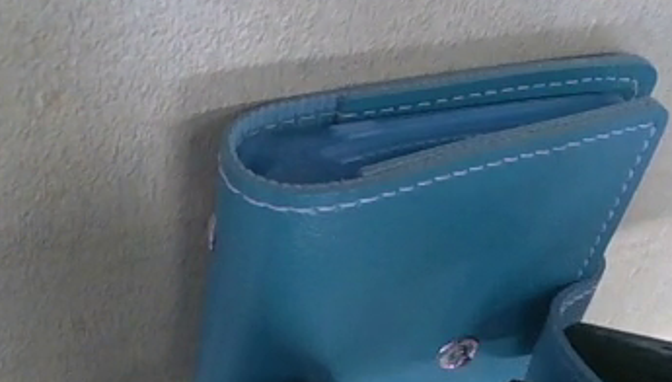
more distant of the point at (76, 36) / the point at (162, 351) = the point at (162, 351)
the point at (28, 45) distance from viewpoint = 9.4 cm
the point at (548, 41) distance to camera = 13.2 cm
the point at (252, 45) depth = 10.7 cm
